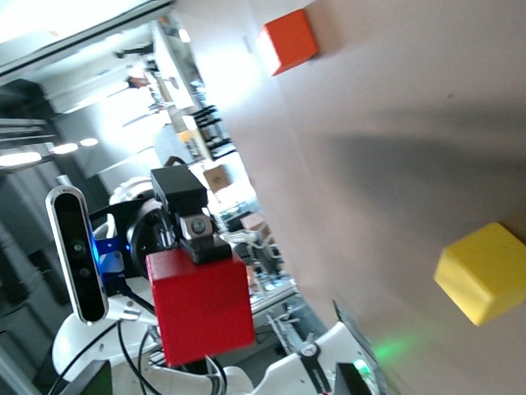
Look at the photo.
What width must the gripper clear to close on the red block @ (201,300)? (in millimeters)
60 millimeters
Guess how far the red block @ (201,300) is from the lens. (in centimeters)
24.3 centimeters
